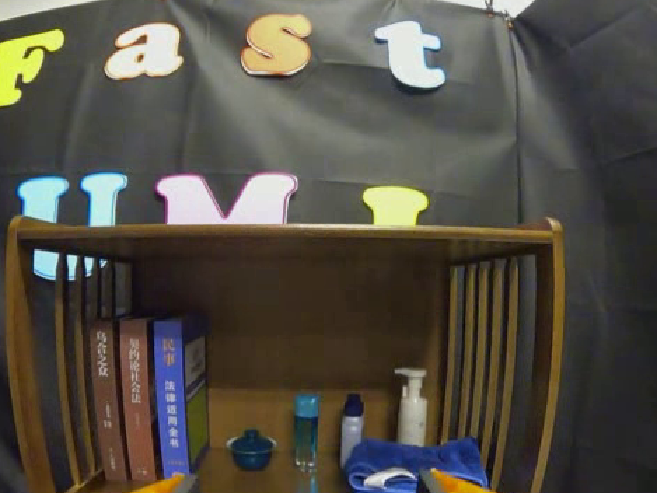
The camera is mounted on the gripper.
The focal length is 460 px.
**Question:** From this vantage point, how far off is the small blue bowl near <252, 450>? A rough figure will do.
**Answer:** 60 cm

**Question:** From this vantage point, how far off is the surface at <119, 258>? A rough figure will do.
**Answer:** 62 cm

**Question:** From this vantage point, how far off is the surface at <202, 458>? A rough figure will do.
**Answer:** 63 cm

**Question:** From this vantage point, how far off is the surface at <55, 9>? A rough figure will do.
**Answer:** 108 cm

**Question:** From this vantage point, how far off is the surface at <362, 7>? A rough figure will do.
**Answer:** 123 cm

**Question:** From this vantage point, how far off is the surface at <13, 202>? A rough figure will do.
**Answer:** 100 cm

